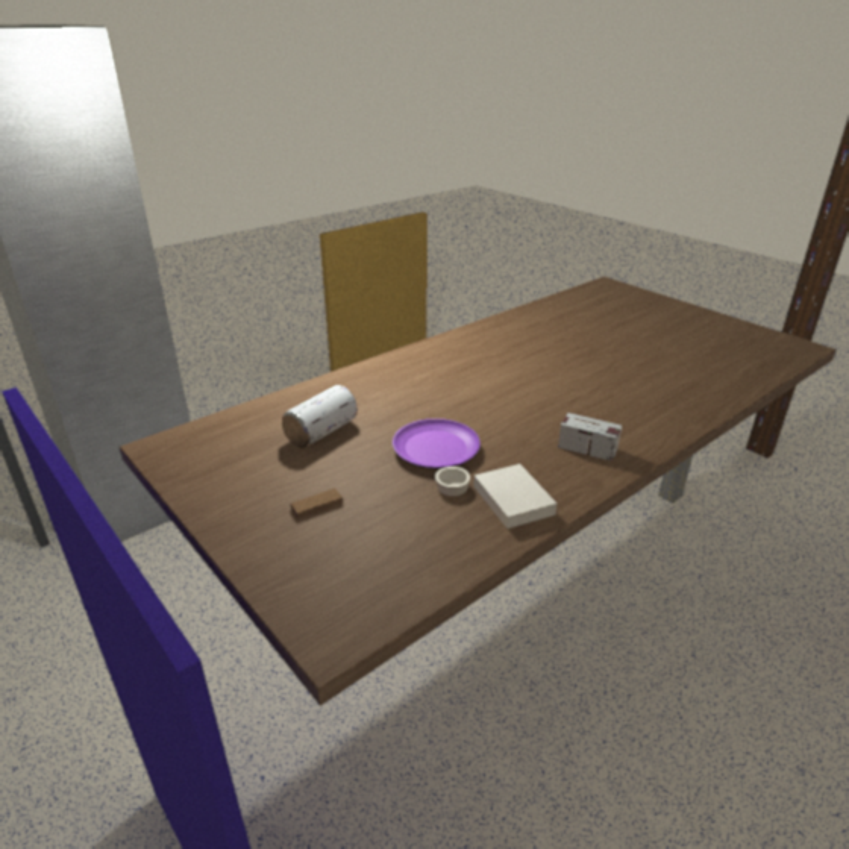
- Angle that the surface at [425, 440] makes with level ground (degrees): 1
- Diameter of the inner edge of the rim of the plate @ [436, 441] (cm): 13.8
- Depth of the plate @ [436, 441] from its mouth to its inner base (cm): 1.2
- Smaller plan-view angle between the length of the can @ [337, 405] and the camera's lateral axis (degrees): 52
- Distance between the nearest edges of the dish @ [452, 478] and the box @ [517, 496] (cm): 0.7
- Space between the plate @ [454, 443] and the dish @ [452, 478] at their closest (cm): 0.8
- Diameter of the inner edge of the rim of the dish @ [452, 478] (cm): 4.5
